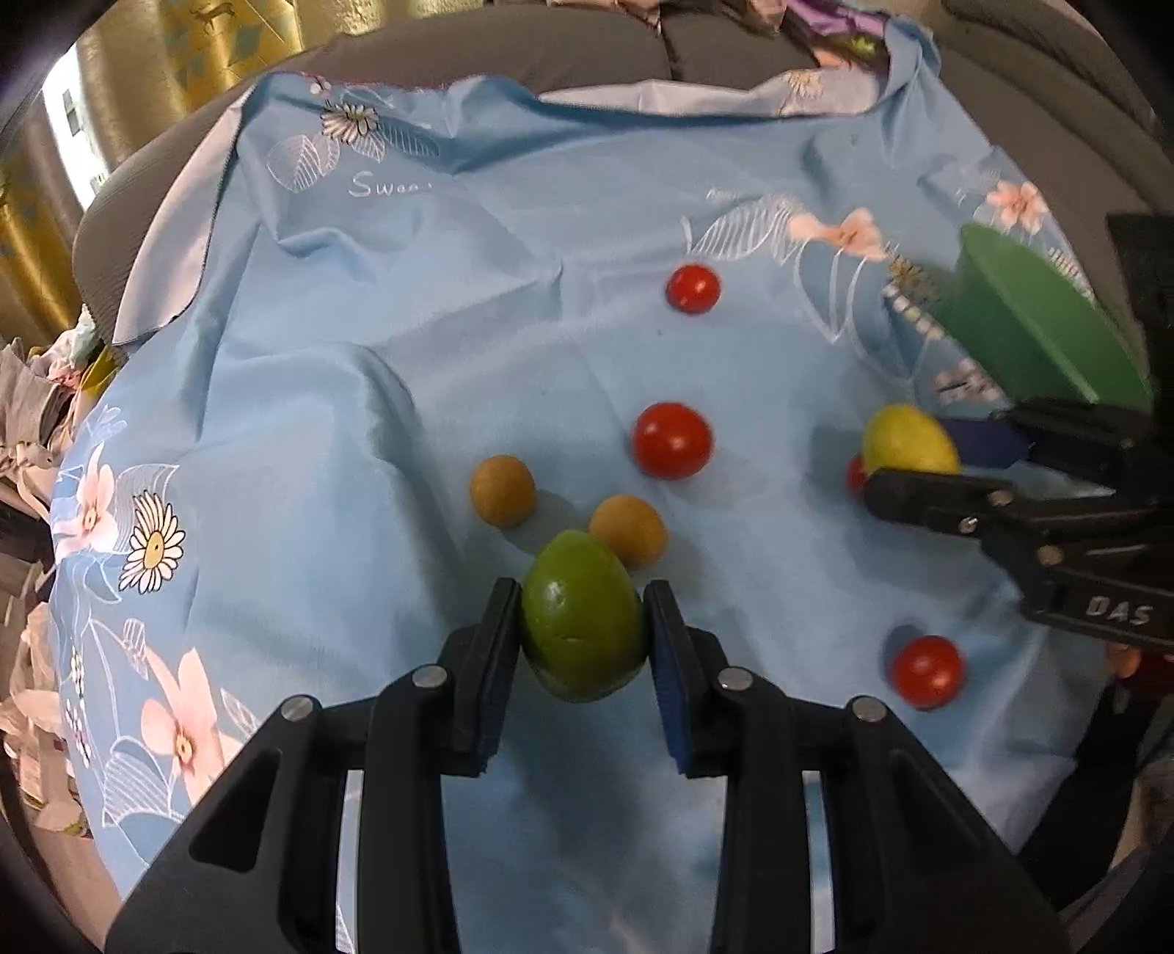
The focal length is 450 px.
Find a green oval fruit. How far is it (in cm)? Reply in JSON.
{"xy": [585, 643], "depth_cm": 9.6}
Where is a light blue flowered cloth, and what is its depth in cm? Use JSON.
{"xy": [434, 279], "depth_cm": 20.6}
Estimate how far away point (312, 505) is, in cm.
16.3
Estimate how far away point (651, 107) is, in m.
0.384
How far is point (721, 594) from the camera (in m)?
0.157
